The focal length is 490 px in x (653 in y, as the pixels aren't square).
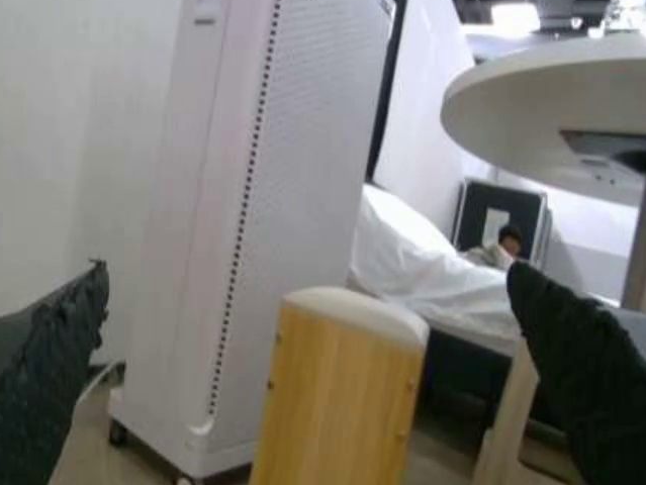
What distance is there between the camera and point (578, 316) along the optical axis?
106mm

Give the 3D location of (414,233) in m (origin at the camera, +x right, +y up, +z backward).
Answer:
(0.388, 0.025, -2.171)

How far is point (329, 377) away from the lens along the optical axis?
0.780 metres

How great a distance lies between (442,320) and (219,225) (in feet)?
3.978

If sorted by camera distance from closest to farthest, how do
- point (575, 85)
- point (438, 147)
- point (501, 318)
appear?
point (575, 85)
point (501, 318)
point (438, 147)

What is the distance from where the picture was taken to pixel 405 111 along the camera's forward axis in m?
3.337

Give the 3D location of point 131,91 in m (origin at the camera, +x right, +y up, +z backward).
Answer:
(-0.574, 0.340, -1.440)

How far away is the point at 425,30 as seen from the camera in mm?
3434

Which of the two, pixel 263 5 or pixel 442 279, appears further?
pixel 442 279

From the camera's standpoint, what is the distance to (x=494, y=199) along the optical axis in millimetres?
4957

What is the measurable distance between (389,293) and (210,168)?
47.58 inches

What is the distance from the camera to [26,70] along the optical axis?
115.0 cm

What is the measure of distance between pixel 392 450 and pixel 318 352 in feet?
0.521

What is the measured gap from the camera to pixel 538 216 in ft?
15.706

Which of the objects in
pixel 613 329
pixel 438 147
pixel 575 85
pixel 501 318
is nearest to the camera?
pixel 613 329

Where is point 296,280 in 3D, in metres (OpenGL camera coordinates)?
(-0.068, -0.071, -1.218)

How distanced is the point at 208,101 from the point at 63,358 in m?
1.030

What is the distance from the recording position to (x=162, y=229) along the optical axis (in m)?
1.105

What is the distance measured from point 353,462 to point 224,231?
454mm

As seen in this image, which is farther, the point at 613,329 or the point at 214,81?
the point at 214,81

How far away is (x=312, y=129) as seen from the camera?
1179mm

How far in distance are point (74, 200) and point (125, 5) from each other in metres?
0.445

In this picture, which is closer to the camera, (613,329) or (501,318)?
(613,329)
